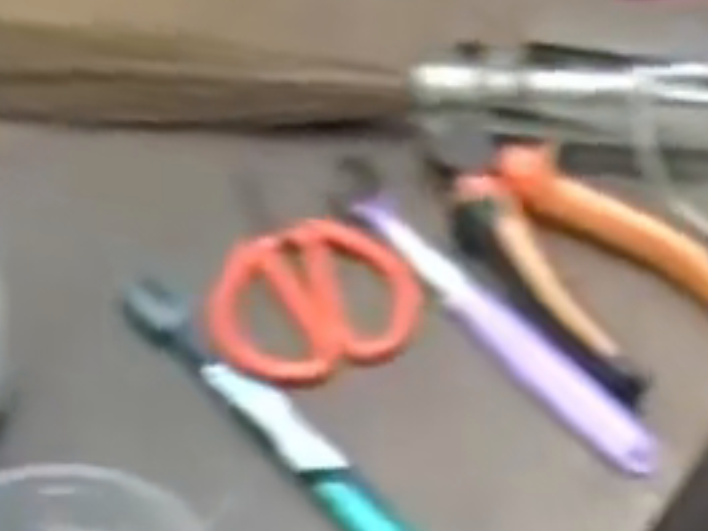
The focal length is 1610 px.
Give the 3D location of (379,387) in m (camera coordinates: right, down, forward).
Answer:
(0.009, 0.043, 0.569)

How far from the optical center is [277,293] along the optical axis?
23.63 inches

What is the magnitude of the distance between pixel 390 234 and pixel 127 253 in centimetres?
9.6

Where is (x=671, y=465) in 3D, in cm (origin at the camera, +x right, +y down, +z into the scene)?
(10.7, 6.7, 53.1)

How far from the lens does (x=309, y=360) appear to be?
575 millimetres

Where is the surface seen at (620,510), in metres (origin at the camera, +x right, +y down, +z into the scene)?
(0.087, 0.081, 0.520)

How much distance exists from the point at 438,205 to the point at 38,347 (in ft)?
0.506

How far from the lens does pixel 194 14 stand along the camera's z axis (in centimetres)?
73.1

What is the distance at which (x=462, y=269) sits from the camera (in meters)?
0.595

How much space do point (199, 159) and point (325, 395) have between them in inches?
5.04

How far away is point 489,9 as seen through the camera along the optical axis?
0.719m

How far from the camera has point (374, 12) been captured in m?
0.724

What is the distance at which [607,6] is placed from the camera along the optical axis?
712 mm

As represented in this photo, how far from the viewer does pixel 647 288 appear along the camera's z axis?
581mm

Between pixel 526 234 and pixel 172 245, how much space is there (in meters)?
0.133

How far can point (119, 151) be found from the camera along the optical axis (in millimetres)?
649
